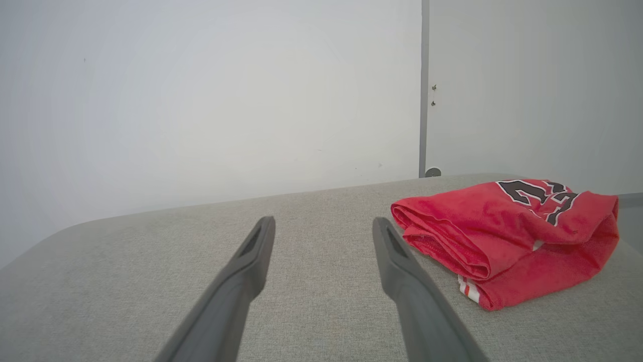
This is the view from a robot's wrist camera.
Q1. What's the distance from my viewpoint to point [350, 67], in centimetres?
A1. 55.6 cm

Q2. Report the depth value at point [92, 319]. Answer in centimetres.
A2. 29.2 cm

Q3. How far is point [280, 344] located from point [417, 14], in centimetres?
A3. 61.2 cm

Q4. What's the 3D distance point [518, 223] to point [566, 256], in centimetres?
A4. 6.6 cm

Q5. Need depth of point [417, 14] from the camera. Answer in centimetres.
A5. 50.0 cm

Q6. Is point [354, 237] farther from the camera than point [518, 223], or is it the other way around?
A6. point [354, 237]

